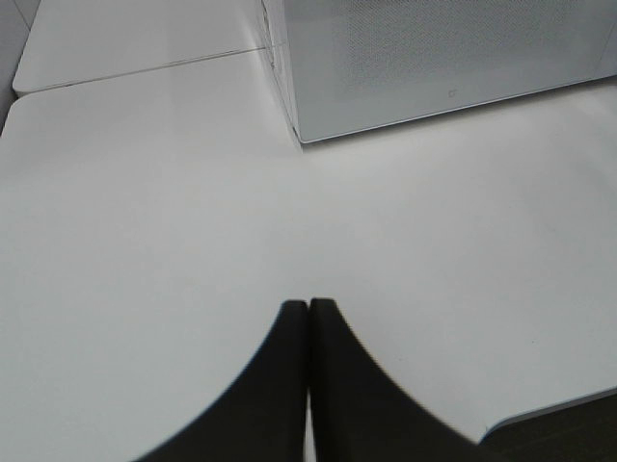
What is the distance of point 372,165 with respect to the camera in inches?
20.51

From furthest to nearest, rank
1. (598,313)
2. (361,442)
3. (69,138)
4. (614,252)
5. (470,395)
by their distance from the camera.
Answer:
(69,138), (614,252), (598,313), (470,395), (361,442)

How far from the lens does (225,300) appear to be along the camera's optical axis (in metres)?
0.42

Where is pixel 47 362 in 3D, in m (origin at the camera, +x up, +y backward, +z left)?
(-0.127, -0.399, 0.215)

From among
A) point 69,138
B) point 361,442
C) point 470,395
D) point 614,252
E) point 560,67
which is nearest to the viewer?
point 361,442

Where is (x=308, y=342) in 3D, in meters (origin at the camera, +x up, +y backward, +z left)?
(-0.027, -0.096, 0.000)

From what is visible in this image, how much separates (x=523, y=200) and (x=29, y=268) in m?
0.49

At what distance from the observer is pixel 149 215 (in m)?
0.50

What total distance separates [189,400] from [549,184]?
38.9cm

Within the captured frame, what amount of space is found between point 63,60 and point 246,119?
0.35m

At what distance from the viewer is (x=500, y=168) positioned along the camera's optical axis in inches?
19.59

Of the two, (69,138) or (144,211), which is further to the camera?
(69,138)

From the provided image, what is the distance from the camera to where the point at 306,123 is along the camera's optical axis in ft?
1.67

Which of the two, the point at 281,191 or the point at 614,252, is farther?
the point at 281,191

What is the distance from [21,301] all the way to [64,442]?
0.493ft

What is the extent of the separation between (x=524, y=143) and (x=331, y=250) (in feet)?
0.82

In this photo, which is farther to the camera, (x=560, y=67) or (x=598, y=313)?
(x=560, y=67)

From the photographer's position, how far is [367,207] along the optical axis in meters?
0.48

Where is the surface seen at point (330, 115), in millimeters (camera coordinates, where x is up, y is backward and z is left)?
(101, -507, -25)

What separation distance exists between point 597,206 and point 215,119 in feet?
1.42

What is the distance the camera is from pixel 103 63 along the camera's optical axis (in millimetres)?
726

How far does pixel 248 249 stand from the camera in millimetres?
459

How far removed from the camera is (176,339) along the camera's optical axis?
1.319 ft
